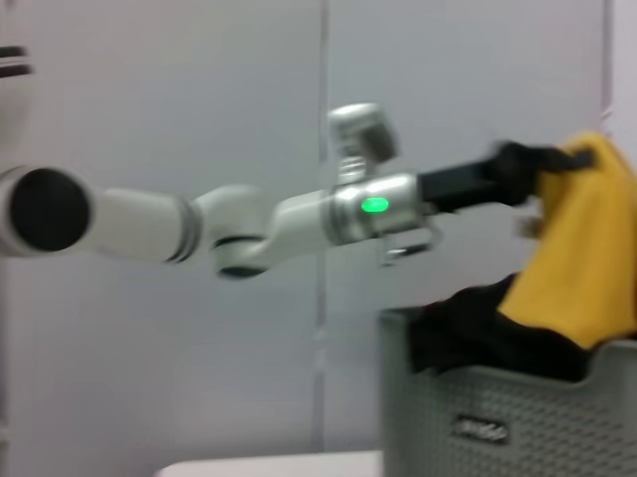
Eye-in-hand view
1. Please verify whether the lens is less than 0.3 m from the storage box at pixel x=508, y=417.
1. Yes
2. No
2
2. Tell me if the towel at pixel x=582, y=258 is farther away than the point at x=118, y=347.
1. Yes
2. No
2
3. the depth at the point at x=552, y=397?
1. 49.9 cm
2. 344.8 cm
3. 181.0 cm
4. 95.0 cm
1
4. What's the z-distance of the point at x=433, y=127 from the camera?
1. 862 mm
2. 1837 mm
1
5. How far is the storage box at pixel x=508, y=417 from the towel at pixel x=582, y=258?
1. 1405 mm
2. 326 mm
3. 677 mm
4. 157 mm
4
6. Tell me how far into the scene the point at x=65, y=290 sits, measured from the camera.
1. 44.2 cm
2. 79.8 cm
2
